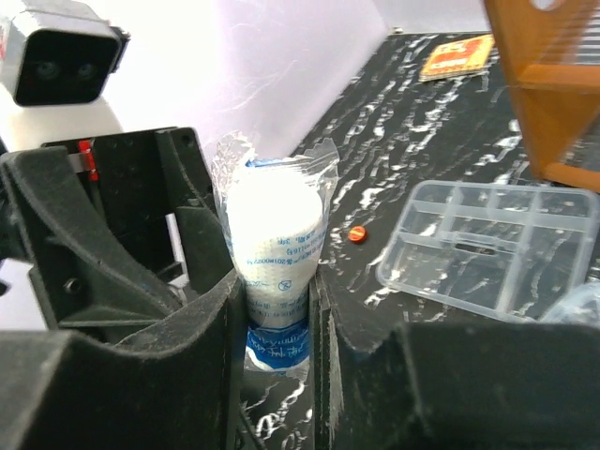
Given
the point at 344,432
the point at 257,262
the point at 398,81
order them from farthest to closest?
the point at 398,81 → the point at 257,262 → the point at 344,432

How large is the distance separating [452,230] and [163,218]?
1.197 feet

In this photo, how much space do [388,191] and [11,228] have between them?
0.465 meters

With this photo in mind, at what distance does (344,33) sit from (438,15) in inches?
7.36

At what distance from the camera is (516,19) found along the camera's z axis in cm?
28.6

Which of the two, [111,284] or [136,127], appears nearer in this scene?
[111,284]

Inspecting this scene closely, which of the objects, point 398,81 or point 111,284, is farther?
point 398,81

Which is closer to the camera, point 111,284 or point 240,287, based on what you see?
point 240,287

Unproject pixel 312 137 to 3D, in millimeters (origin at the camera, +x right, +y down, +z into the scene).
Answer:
(24, -186, 755)

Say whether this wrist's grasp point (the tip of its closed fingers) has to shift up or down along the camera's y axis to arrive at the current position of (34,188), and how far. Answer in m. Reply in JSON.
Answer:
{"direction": "up", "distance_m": 0.032}

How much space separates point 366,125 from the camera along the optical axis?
67.3cm

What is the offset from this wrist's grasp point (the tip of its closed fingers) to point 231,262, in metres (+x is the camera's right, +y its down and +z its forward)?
(-0.030, 0.002, 0.054)

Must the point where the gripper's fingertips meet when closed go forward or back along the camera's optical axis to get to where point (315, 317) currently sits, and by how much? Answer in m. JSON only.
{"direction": "back", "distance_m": 0.046}

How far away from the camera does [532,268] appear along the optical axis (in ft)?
1.253

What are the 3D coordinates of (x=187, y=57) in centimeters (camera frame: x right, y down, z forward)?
(-19.7, -29.5, 63.3)

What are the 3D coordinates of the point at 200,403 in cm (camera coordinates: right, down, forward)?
(-1.7, 3.0, 6.2)

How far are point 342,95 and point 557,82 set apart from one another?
20.44 inches

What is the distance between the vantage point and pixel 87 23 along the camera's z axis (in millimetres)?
161

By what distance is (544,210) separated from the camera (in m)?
0.396

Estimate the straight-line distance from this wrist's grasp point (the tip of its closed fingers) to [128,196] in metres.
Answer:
0.099

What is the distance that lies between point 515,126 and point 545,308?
254mm

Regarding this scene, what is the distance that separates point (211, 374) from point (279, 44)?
2.438ft

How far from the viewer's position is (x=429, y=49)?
26.68 inches

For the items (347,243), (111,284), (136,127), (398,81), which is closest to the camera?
(111,284)

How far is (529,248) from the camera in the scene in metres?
0.394

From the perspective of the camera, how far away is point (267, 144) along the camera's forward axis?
2.538 ft

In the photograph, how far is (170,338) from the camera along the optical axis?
72 millimetres
